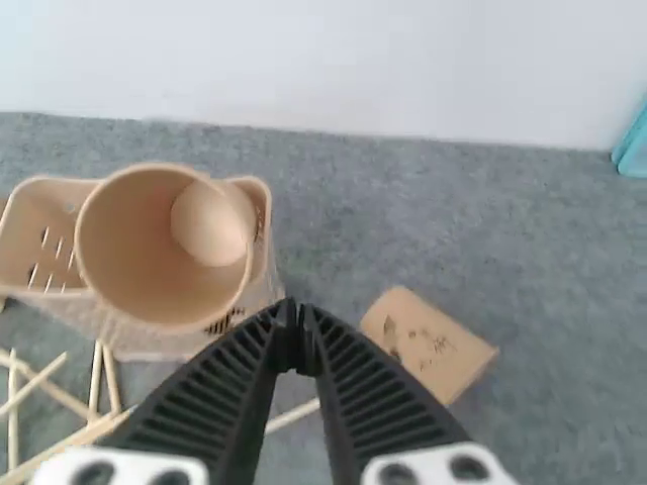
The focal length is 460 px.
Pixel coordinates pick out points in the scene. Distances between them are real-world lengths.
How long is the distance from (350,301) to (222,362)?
0.30 meters

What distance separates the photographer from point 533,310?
1.298ft

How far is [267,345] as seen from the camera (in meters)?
0.11

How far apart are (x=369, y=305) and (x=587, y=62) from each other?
287 millimetres

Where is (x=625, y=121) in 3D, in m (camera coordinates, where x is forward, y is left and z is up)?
(0.454, -0.302, 0.114)

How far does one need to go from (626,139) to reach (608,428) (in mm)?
277

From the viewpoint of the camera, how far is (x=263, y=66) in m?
0.44

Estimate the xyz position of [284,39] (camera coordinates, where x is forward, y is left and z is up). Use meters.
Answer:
(0.416, 0.032, 0.178)

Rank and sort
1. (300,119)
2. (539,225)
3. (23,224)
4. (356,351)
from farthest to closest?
(300,119), (539,225), (23,224), (356,351)

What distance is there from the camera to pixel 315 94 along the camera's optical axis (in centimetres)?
46.3

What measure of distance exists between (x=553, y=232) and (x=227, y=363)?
40.5 cm

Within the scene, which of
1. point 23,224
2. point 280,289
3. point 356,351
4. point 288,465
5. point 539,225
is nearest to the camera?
point 356,351

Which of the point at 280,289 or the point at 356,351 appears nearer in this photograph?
the point at 356,351

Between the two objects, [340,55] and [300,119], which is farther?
[300,119]

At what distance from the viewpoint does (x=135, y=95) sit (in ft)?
1.59

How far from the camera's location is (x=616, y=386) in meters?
0.36

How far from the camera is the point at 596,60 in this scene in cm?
40.2

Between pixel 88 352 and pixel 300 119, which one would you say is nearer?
pixel 88 352

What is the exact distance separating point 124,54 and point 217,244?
0.28 meters

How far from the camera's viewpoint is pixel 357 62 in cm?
42.8

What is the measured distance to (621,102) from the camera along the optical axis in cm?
43.6

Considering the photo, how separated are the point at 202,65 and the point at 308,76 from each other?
103 mm

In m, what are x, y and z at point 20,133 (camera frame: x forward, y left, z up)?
(0.504, 0.327, 0.113)
